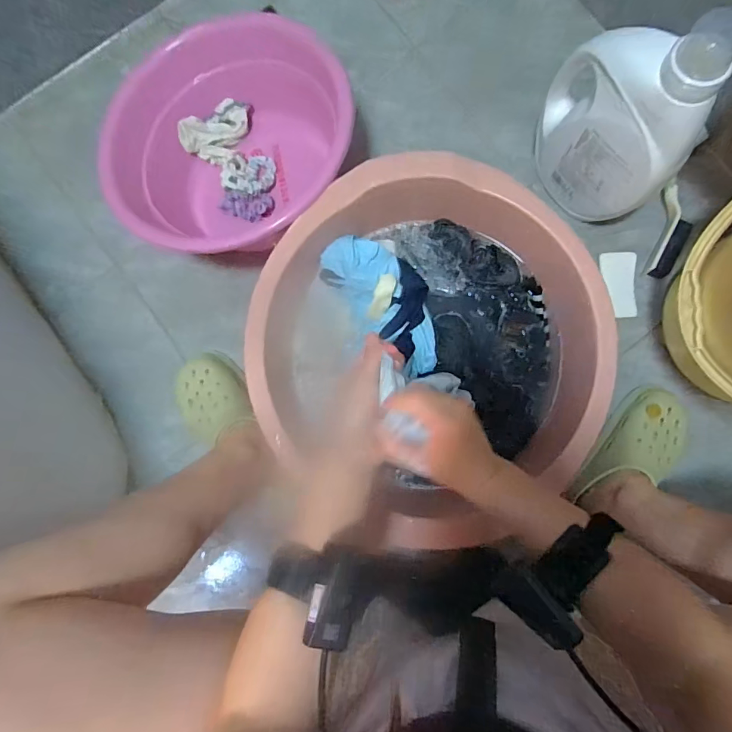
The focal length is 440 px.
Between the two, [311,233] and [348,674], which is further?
[311,233]

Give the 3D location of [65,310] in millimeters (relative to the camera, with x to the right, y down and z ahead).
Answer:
(-473, -89, 750)

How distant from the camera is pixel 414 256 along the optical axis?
61.7cm

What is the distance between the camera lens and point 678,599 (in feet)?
0.950

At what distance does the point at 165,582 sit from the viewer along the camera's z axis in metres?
0.443

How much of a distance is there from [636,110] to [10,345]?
3.156 ft

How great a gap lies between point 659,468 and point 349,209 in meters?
0.546

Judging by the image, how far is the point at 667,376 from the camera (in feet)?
2.073

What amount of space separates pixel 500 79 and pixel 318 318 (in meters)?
0.496

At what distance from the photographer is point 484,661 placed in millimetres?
362

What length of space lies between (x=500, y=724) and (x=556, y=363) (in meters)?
0.416

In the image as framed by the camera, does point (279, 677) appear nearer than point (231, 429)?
Yes

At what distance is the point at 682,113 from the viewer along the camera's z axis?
421 mm

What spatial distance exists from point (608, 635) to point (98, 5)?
1.073 metres

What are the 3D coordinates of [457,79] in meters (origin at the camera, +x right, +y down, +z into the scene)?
(0.155, -0.469, 0.706)

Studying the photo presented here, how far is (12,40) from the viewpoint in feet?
2.373

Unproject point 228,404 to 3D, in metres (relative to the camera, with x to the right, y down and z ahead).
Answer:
(-0.190, 0.055, 0.646)

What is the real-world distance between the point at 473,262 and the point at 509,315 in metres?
0.089

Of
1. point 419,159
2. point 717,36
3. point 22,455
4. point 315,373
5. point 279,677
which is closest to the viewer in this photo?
point 279,677

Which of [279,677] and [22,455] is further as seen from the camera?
[22,455]

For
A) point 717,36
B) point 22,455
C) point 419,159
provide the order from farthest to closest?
point 22,455 → point 419,159 → point 717,36

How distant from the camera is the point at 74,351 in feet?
2.468

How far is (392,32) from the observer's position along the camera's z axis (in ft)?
2.389
